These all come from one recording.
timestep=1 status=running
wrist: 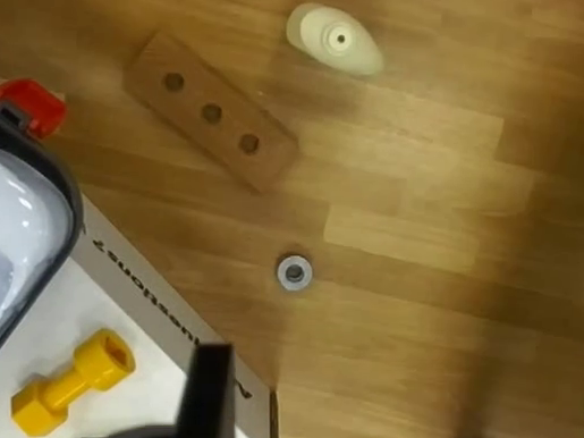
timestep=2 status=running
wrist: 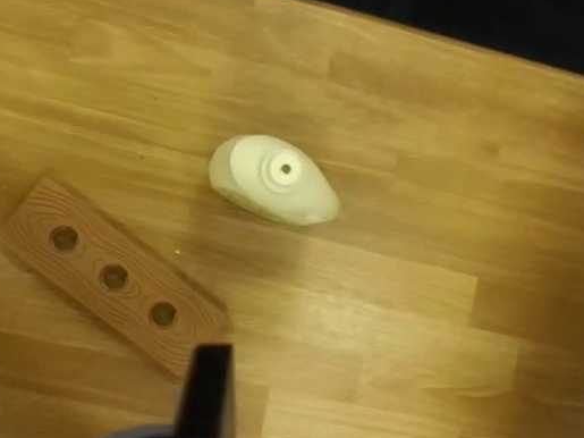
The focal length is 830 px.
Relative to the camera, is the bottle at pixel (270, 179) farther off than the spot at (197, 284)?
No.
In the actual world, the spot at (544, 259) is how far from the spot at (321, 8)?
As the crow flies, the spot at (544, 259) to the spot at (321, 8) is 0.180 m.
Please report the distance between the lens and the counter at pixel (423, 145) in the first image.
From the look of it, the counter at pixel (423, 145) in the first image is 0.554 m from the camera.
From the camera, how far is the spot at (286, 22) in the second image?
Along the camera's viewing axis, the spot at (286, 22) in the second image is 0.437 m out.
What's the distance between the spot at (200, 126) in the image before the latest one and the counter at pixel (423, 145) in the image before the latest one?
The actual distance between the spot at (200, 126) in the image before the latest one and the counter at pixel (423, 145) in the image before the latest one is close to 0.147 m.
